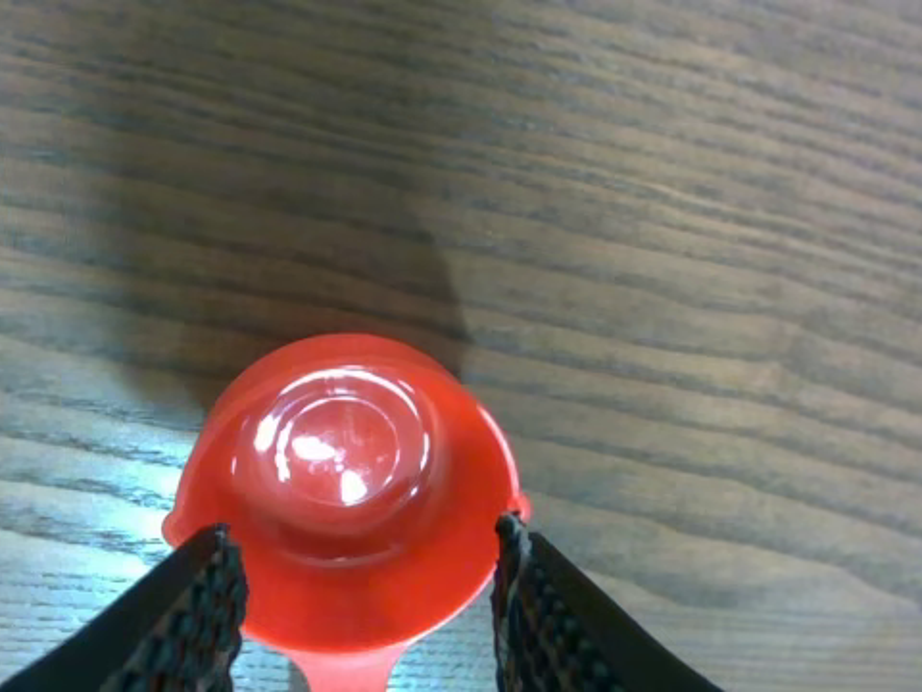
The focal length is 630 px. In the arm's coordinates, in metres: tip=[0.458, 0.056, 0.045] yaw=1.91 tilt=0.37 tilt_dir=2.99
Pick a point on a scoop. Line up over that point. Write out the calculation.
Scoop: at (350, 469)
Spot straight below the gripper: (339, 483)
Gap right in the picture ≈ 0.002 m
Gap up in the picture ≈ 0.002 m
Picture right, in the arm's axes = (cos(yaw), sin(yaw)) = (cos(1.91), sin(1.91)) = (-0.333, 0.943)
Picture up, in the arm's axes = (-sin(yaw), cos(yaw)) = (-0.943, -0.333)
Move = gap right × picture right + gap up × picture up = 0.002 × (-0.333, 0.943) + 0.002 × (-0.943, -0.333) = (-0.003, 0.001) m
New position = tip + move = (0.458, 0.056) + (-0.003, 0.001) = (0.455, 0.057) m
Length of the move = √((-0.003)² + 0.001²) = 0.003 m
Lined up before moving (within 0.02 m)? 0.003 < 0.02, so yes
